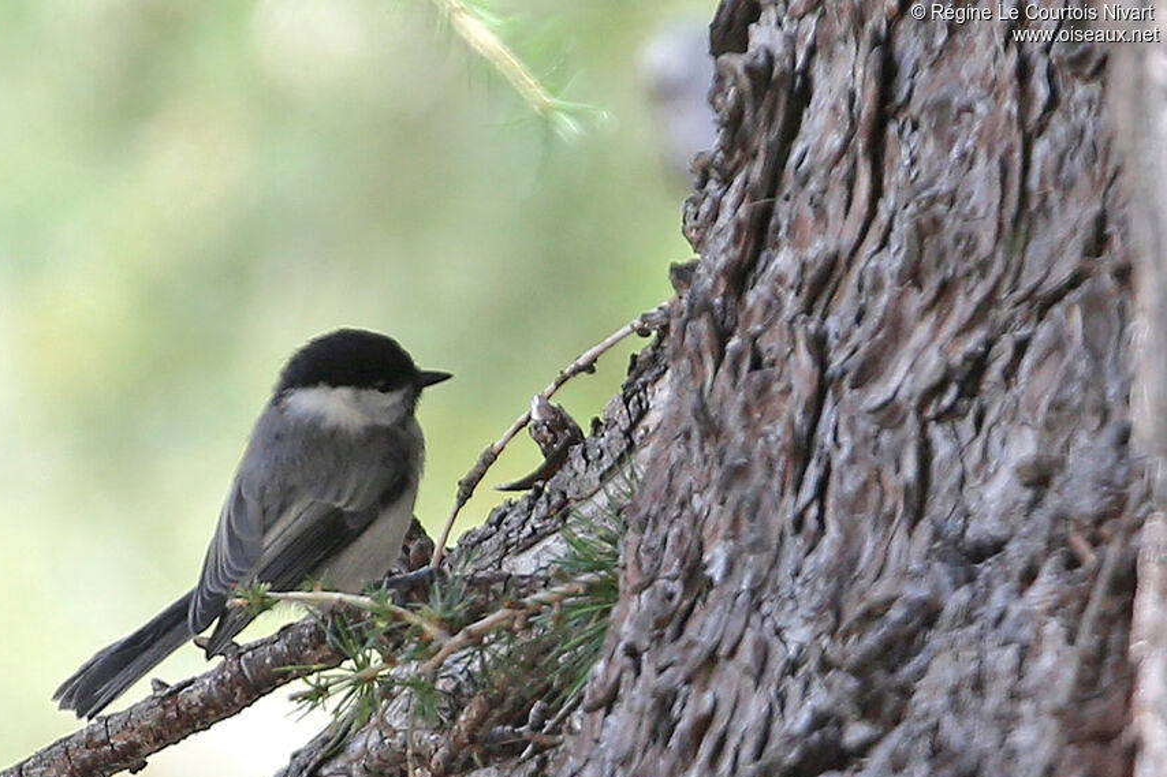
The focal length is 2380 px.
estimated width of the small bird near [295, 503] (centimeters) = 4.2
distance camera to the small bird near [295, 503] (centimeters) = 55.9
